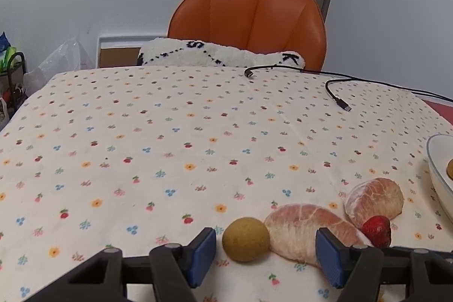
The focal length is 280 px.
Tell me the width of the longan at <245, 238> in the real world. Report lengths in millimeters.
28 millimeters
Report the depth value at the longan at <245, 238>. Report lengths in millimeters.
154 millimeters
